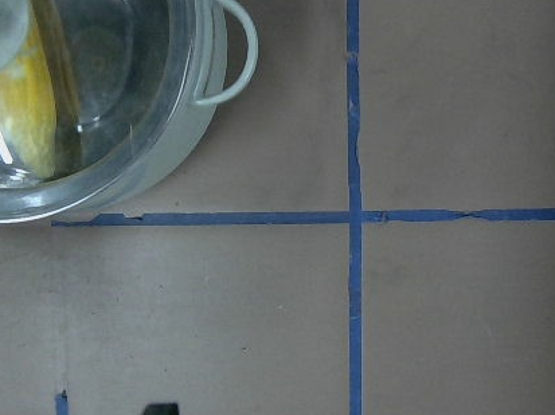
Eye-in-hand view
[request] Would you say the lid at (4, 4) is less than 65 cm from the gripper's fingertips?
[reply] Yes.
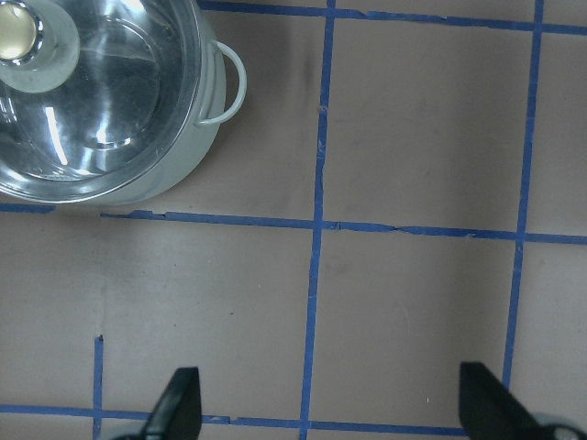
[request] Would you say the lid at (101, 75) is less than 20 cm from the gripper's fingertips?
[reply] No.
